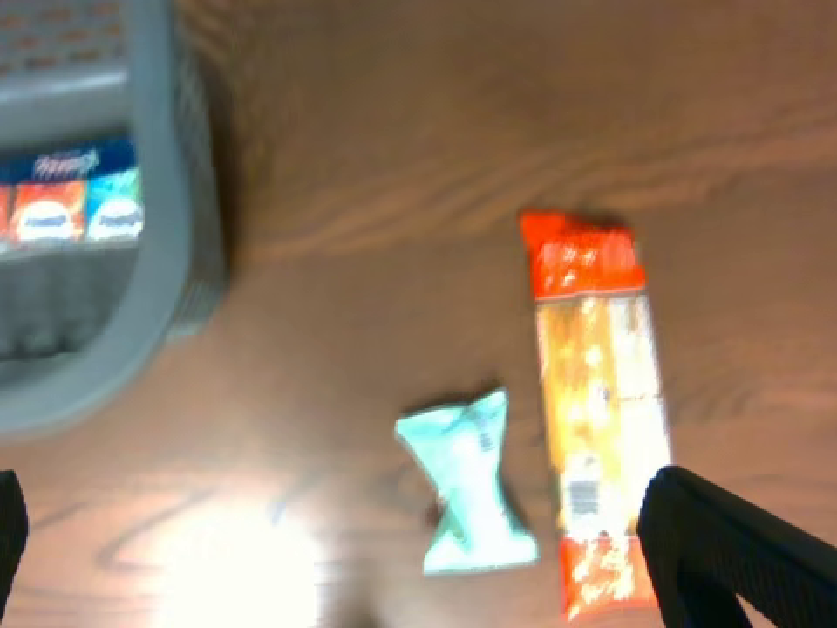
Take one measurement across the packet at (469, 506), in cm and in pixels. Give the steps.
Real size ≈ 12.6 cm
Endpoints: (449, 405), (483, 571)
Size in pixels = sqrt((483 - 449)^2 + (571 - 405)^2) = 169 px
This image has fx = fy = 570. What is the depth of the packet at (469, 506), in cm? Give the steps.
Depth = focal length * real size / size in pixels = 570 * 12.6 / 169 = 42.5 cm
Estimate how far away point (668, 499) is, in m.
0.086
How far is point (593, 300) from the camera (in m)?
0.429
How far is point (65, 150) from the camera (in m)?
0.401
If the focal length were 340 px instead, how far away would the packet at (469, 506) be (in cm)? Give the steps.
Depth = focal length * real size / size in pixels = 340 * 12.6 / 169 = 25.3 cm
